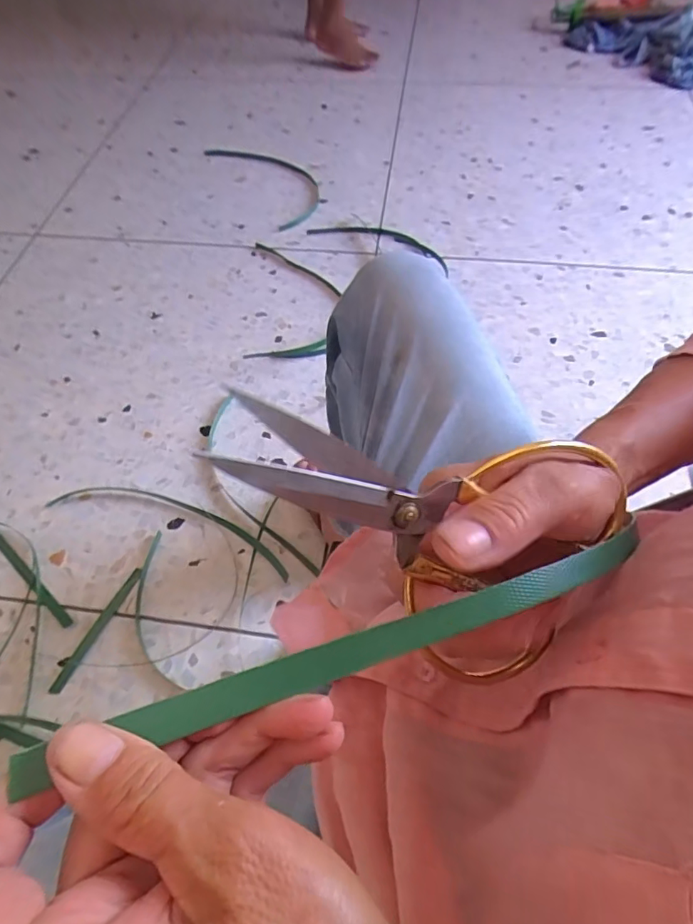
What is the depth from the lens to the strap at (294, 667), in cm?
17.9
